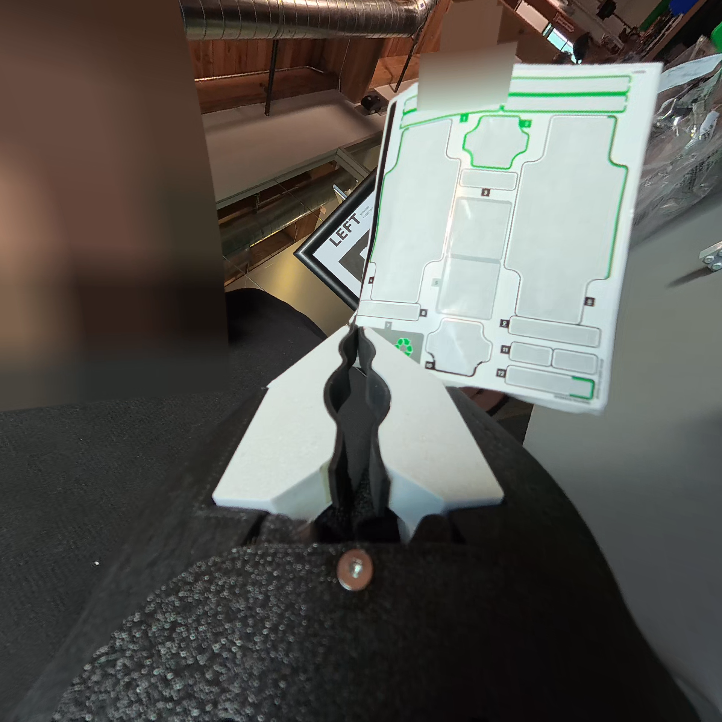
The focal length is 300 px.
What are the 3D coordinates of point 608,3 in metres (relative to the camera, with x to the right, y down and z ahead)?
(3.291, -4.750, 4.026)

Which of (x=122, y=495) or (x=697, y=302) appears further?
(x=697, y=302)

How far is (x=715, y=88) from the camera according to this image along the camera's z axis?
308 mm

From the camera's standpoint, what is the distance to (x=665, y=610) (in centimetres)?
12.8

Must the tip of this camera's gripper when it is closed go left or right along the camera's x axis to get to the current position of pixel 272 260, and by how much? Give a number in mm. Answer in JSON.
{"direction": "left", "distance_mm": 1062}

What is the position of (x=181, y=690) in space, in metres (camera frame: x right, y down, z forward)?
(-0.023, 0.042, 0.038)

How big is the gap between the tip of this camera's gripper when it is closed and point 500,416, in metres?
0.322

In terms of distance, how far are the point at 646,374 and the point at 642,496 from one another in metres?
0.100

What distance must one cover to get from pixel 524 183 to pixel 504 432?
11.1 centimetres

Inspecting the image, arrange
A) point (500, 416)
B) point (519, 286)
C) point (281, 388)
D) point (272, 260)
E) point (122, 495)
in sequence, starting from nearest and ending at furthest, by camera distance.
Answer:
point (281, 388) < point (519, 286) < point (122, 495) < point (500, 416) < point (272, 260)

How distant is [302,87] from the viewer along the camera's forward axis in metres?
3.198

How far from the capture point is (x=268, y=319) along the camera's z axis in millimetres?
347

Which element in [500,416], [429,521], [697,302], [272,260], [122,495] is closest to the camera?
[429,521]

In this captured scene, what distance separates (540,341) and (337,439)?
95mm

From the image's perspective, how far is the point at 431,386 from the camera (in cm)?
9.6

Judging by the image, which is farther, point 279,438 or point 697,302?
point 697,302

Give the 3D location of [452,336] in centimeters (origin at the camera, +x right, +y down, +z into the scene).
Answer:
(4.1, -1.1, 13.5)

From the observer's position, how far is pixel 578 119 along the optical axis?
0.123 m

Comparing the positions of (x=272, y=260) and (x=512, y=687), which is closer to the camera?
(x=512, y=687)

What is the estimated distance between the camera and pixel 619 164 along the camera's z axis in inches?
4.62

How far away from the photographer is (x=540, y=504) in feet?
0.206

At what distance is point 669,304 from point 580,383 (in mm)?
225

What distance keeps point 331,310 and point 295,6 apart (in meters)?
2.206

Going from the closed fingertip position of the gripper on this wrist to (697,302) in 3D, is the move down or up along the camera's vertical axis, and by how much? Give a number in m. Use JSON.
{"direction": "up", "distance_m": 0.028}

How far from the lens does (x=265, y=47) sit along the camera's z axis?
2.855 m

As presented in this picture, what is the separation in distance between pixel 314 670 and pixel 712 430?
0.226m

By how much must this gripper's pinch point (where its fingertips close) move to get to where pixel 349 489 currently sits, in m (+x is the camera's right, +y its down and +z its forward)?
(-0.008, 0.123, 0.102)
